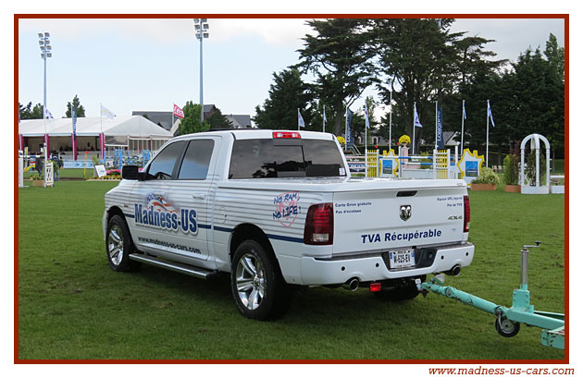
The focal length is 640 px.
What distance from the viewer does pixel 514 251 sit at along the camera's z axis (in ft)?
33.9

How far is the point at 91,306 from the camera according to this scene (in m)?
6.97

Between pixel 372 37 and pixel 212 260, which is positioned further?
pixel 372 37

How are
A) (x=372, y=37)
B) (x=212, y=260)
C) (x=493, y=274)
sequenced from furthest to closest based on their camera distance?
(x=372, y=37) → (x=493, y=274) → (x=212, y=260)

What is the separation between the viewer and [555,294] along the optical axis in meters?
7.28

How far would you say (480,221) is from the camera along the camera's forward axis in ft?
48.5

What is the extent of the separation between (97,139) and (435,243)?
70548mm

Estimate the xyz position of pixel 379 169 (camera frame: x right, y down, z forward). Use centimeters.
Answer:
(463, -102, 3347)

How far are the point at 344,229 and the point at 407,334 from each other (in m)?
1.18

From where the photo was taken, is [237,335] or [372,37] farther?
[372,37]

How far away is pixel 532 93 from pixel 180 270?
203ft

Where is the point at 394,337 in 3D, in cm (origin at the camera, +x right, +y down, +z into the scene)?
(93, 134, 576)

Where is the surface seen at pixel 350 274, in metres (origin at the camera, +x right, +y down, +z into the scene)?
(0.52, 0.76, 5.62)

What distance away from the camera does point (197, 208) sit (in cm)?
709

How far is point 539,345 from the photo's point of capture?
5516 mm

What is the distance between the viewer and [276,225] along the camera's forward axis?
593 cm

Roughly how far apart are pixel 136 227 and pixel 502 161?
64515 mm

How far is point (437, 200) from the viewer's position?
248 inches

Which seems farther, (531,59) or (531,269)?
(531,59)

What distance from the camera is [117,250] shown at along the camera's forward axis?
9.07 metres

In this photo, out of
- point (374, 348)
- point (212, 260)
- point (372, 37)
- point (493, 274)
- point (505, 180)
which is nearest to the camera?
point (374, 348)

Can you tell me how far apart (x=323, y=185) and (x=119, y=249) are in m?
4.44

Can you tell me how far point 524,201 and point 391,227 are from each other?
53.1 ft
